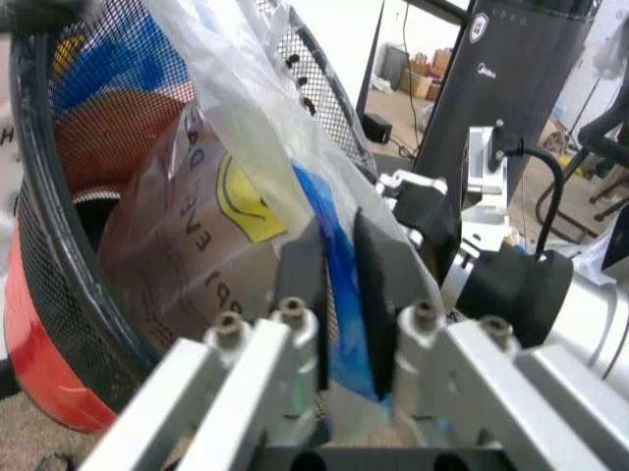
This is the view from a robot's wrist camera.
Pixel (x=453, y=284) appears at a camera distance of 222mm.
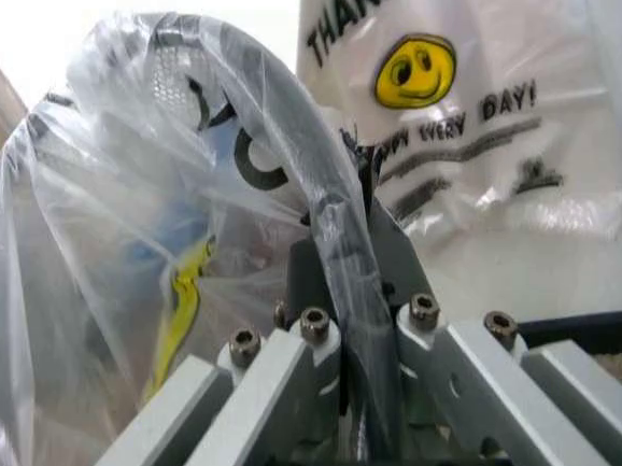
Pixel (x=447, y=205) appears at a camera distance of 444mm.
